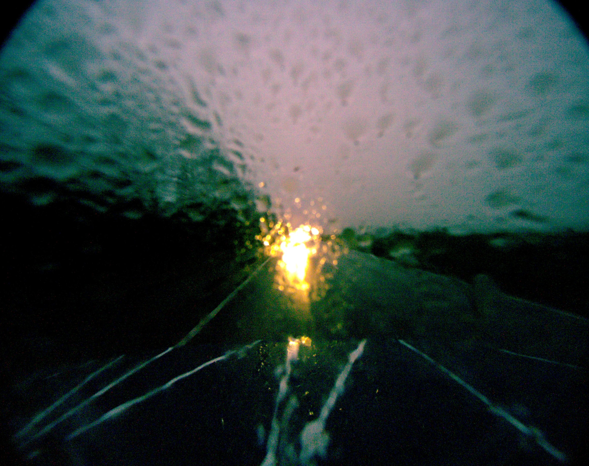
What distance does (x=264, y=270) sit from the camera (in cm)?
949

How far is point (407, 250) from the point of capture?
29.5 meters

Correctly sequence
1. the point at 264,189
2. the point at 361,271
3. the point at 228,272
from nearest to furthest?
1. the point at 361,271
2. the point at 228,272
3. the point at 264,189

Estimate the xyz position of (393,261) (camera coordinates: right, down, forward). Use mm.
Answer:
(5993, 1592, 12626)

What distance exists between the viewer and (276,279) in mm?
7769

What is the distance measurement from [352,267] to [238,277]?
16.9 feet

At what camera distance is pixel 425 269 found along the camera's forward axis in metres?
9.91

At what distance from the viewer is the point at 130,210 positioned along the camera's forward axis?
39.4 ft

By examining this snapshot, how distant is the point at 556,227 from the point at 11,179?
1563 centimetres

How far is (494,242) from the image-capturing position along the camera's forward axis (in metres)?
41.8

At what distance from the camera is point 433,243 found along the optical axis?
40.9m

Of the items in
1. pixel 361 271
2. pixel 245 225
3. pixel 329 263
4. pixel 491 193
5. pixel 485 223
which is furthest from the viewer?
pixel 245 225

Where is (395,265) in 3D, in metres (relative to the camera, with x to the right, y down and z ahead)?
(5.15, 1.56, 10.66)

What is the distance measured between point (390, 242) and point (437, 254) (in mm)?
22505

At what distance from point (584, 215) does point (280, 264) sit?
10.4 meters

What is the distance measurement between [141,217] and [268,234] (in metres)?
43.5

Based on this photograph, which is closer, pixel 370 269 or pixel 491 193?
pixel 491 193

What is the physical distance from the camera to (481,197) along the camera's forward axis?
6.70 ft

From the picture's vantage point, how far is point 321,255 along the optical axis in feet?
48.5

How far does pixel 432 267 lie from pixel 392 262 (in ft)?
7.52

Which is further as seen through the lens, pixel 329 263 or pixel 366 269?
pixel 329 263

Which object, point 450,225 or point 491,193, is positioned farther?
point 450,225

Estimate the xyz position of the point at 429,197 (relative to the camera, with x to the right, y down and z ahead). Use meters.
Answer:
(1.32, -0.37, 2.05)
